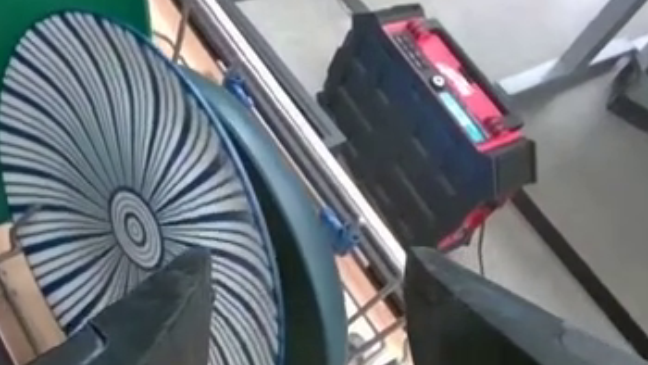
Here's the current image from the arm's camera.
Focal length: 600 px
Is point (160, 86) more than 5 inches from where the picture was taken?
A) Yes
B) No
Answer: A) Yes
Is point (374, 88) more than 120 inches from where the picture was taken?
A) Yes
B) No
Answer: B) No
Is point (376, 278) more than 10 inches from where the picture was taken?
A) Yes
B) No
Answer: A) Yes
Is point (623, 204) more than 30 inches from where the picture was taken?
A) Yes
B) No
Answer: A) Yes
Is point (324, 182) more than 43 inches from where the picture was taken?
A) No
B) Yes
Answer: A) No
